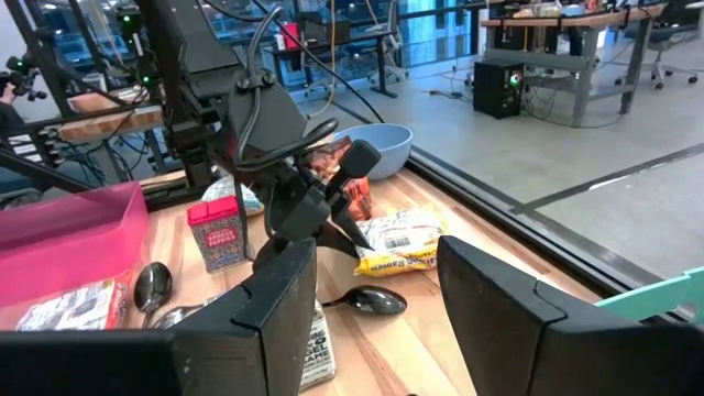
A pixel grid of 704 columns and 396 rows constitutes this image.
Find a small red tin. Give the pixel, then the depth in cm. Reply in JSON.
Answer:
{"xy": [220, 233], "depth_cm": 45.2}

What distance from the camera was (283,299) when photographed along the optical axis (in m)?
0.070

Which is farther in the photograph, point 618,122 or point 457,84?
point 457,84

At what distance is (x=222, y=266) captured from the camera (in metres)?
0.473

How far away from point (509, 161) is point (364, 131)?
2.251 meters

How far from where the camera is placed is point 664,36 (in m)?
3.082

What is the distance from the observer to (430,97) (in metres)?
4.496

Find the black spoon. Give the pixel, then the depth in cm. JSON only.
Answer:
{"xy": [369, 299], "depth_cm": 36.9}

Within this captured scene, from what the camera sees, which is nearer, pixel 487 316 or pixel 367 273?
pixel 487 316

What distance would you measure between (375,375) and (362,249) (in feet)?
0.451

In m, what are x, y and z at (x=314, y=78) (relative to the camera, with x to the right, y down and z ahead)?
(-0.478, -1.534, 4.729)

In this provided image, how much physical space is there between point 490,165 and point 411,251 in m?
2.406

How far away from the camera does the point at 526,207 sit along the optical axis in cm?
208.7

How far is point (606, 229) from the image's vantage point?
181.1 centimetres

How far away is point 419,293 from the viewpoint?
39.3 cm

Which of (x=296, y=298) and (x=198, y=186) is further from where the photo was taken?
(x=198, y=186)

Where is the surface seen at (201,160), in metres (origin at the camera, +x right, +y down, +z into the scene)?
(-0.272, -0.064, 0.656)

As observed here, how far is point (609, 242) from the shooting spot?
1725 mm

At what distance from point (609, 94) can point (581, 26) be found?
83.9 cm
